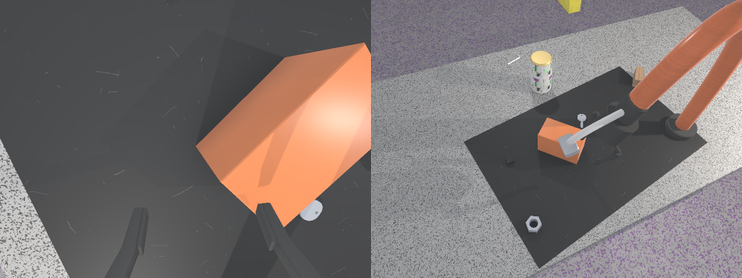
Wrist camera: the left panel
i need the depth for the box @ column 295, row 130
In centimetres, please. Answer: 12.3
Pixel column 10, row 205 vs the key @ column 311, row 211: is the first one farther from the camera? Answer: no
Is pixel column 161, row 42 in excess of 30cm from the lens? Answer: no
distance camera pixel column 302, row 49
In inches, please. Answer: 7.3
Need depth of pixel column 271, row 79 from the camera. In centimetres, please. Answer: 17.5
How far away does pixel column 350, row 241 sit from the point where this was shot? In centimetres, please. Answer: 26.5
